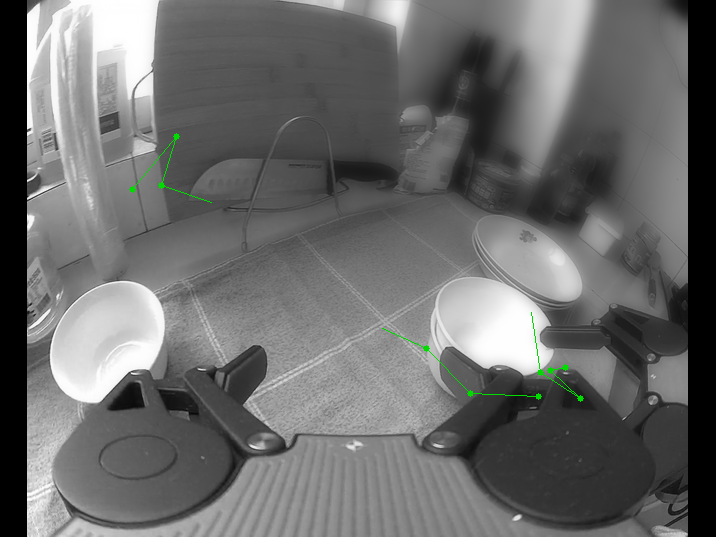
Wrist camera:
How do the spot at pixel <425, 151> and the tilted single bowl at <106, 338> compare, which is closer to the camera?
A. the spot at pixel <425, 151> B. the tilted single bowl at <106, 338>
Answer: B
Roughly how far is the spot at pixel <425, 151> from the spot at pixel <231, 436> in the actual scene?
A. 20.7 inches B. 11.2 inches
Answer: A
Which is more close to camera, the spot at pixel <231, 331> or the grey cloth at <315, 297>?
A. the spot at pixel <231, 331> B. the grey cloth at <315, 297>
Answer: A
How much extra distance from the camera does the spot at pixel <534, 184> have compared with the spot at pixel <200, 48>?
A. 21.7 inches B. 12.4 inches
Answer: B
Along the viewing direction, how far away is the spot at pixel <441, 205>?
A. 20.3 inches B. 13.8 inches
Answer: A
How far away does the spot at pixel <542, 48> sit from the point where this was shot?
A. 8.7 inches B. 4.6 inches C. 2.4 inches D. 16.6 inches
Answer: D
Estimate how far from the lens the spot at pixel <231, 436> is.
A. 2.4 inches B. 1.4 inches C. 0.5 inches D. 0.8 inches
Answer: A
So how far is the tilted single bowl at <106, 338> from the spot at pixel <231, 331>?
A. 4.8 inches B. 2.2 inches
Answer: A
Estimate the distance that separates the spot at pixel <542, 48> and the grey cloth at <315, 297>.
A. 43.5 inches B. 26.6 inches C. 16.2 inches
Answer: B
